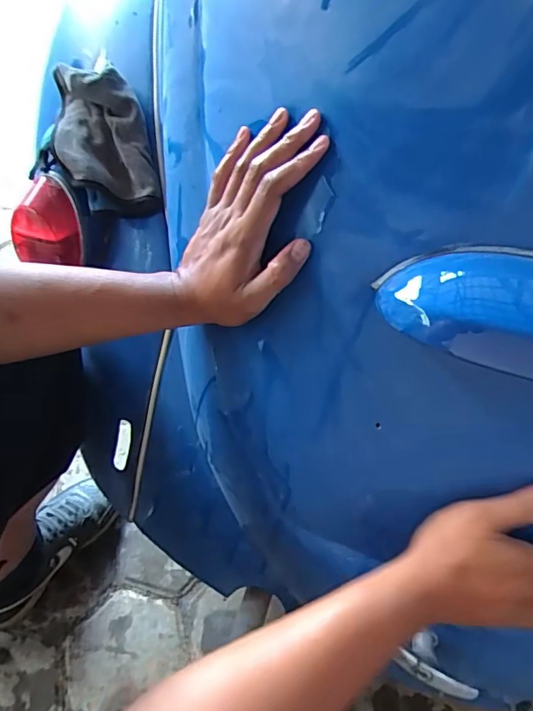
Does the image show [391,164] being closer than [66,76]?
Yes

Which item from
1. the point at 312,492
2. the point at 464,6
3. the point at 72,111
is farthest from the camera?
the point at 72,111

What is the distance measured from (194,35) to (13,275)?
33.5cm

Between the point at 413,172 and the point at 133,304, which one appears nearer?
the point at 413,172

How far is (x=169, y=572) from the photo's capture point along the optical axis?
0.921 meters

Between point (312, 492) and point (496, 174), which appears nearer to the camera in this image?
point (496, 174)

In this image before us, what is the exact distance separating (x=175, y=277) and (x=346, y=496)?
0.907 ft

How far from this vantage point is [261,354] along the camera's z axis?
0.511 m

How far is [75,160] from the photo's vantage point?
57.9cm

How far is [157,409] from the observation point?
0.647 metres

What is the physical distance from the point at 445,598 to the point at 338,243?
31.0 centimetres

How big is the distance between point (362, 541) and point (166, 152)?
479mm

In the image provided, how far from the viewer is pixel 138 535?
957 mm

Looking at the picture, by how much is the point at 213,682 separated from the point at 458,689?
9.45 inches

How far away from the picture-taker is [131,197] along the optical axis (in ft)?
1.992

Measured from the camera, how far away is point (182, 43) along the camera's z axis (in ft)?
1.832

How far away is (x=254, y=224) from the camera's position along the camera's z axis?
1.452ft

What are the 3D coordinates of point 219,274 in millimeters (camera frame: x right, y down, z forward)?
(-44, -76, 468)

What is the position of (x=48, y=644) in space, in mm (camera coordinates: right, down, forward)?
(-357, 472, 851)

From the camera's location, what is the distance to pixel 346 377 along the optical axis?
0.466 m

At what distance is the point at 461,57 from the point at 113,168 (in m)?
0.410

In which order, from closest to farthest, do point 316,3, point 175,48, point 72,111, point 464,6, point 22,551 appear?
point 464,6
point 316,3
point 175,48
point 72,111
point 22,551

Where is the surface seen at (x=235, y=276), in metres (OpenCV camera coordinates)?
(-0.028, -0.073, 0.459)
